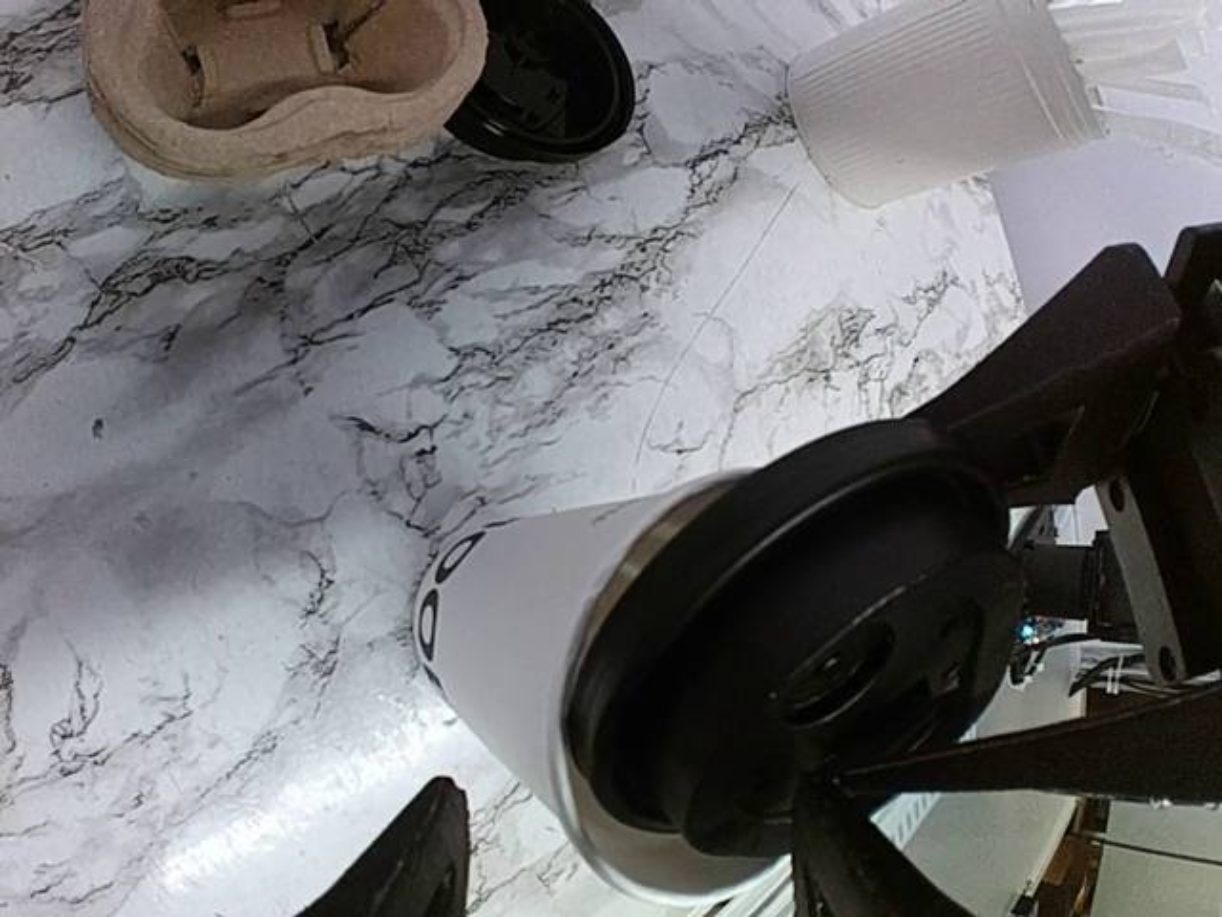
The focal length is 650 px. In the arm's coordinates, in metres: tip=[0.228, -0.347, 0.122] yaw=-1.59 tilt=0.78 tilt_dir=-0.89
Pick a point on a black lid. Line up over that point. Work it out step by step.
Black lid: pixel (548, 100)
Going straight down, the gripper lands at: (628, 807)
Gap right in the picture ≈ 0.048 m, after correcting for the viewing angle (in raw pixels, the point is left of the landing spot)
Gap up in the picture ≈ 0.199 m
Picture right, in the arm's axes = (cos(yaw), sin(yaw)) = (cos(-1.59), sin(-1.59)) = (-0.019, -1.000)
Picture up, in the arm's axes = (-sin(yaw), cos(yaw)) = (1.000, -0.019)
Move = gap right × picture right + gap up × picture up = 0.048 × (-0.019, -1.000) + 0.199 × (1.000, -0.019) = (0.198, -0.052) m
Goal = tip + move = (0.228, -0.347) + (0.198, -0.052) = (0.426, -0.399) m
Length of the move = √(0.198² + (-0.052)²) = 0.205 m
Already lined up (within 0.02 m)? 0.205 ≥ 0.02, so no
